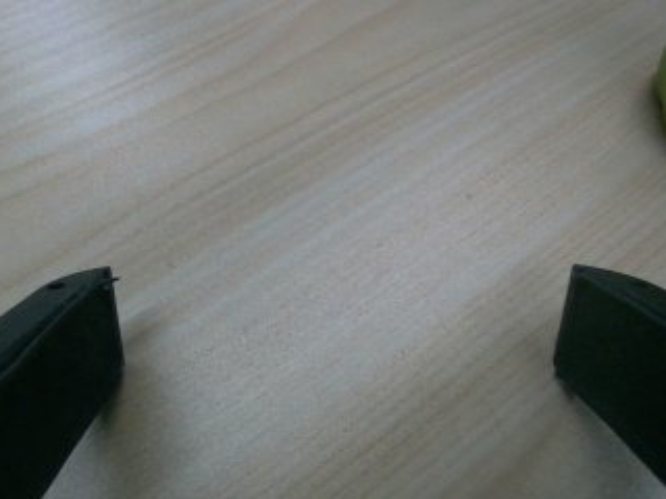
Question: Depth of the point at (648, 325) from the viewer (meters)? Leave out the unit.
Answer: 0.069

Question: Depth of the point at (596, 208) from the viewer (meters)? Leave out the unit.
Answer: 0.122

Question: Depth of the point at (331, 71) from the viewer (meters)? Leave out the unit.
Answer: 0.139

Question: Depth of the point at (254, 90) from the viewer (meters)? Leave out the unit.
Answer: 0.134

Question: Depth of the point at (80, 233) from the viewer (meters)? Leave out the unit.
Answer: 0.108

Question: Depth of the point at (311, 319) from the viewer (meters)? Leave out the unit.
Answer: 0.103

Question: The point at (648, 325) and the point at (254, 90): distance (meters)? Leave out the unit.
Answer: 0.112

